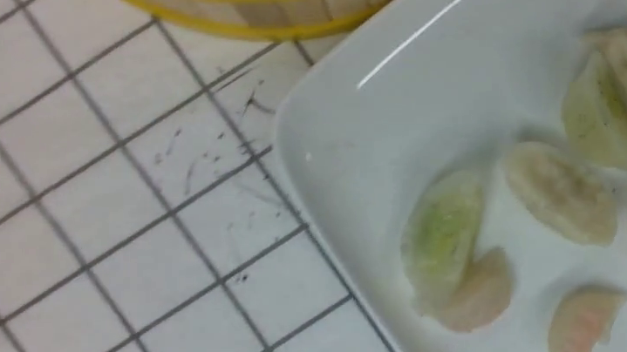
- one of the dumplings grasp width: 0.03 m.
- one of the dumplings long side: 0.06 m.
